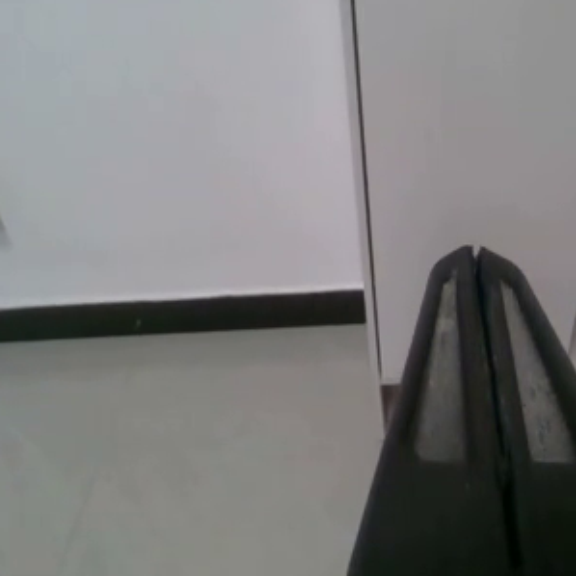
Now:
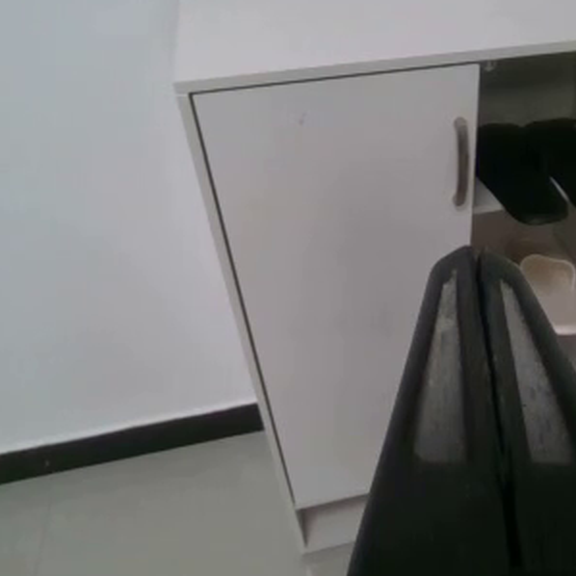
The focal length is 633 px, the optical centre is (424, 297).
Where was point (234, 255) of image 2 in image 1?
[365, 6]
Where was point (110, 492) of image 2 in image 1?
[196, 359]
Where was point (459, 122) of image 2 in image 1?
out of view
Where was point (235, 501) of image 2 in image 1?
[320, 386]
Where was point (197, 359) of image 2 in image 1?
[300, 227]
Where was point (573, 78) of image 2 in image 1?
out of view
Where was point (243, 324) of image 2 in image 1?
[363, 106]
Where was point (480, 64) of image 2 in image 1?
out of view
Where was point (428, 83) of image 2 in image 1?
out of view
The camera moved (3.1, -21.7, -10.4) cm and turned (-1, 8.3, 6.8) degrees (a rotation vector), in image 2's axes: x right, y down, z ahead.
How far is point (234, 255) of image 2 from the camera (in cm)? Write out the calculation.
Match in image 1: (365, 6)
Lens distortion: small
With the camera's turn undone = (365, 6) rotated by (1, -8.3, -6.8) degrees = (233, -1)
Disparity in y = -1 - 255 = -256 px
Pixels from centre = -1 - 297 = -298 px
Depth = (focal length · move down - pixels from centre · move ahead) / disparity = (633 · (-21.7) - (-298) · (-10.4)) / (-256) = (-13736.1 - 3099.2) / (-256) = -16835.3 / (-256) = 65.8 cm
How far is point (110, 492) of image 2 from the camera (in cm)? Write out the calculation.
Match in image 1: (196, 359)
Lens distortion: small
With the camera's turn undone = (196, 359) rotated by (1, -8.3, -6.8) degrees = (96, 385)
Disparity in y = 385 - 492 = -107 px
Pixels from centre = 385 - 297 = 88 px
Depth = (focal length · move down - pixels from centre · move ahead) / disparity = (633 · (-21.7) - 88 · (-10.4)) / (-107) = (-13736.1 - (-915.2)) / (-107) = -12820.9 / (-107) = 119.8 cm
